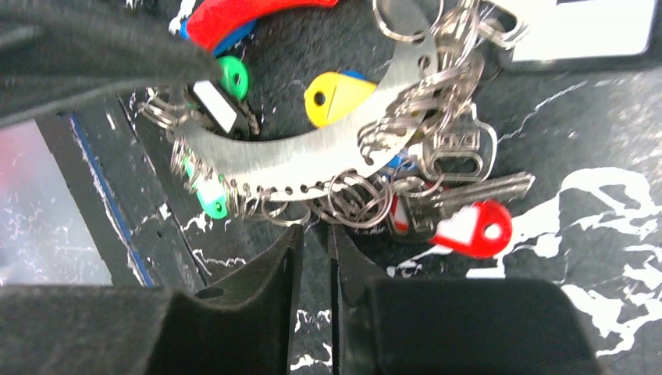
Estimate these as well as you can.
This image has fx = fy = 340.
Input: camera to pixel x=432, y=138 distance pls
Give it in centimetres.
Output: 11.7
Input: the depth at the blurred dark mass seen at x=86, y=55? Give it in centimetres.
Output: 7.6
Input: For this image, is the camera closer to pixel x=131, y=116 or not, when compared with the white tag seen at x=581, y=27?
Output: no
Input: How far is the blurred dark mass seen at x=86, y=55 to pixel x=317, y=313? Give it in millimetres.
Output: 141
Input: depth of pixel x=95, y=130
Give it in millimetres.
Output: 253
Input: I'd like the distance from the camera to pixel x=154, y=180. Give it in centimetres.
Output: 22.5
